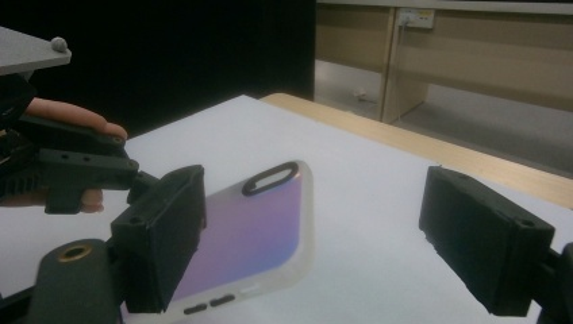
Find the distance between the surface at (356, 34) and the camera. In metres, please. Return JSON.
=> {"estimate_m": 1.69}
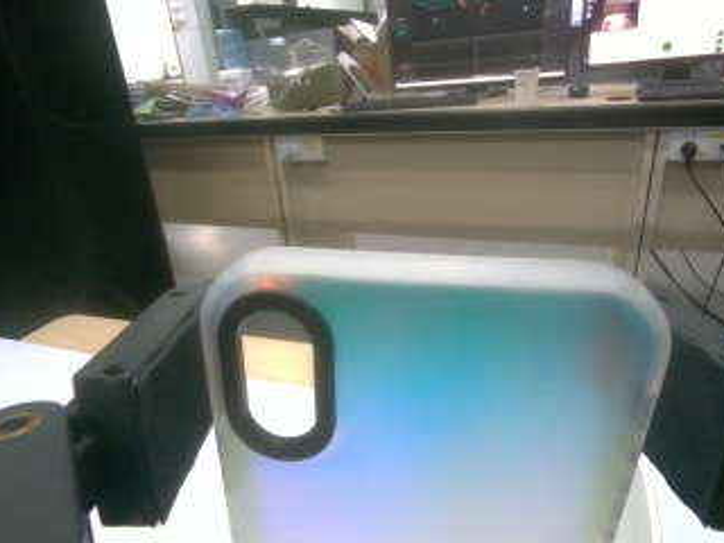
Find the distance between the surface at (347, 23) and the camera. In metres, please. Return JSON.
=> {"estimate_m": 1.89}
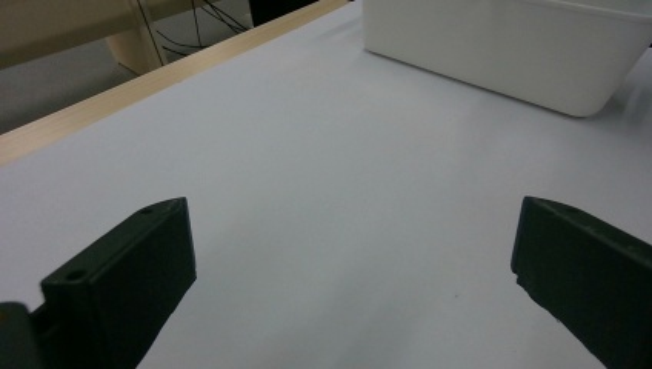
Find the distance between the surface at (29, 152) and the camera. In metres, please. Return JSON.
=> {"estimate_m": 0.29}
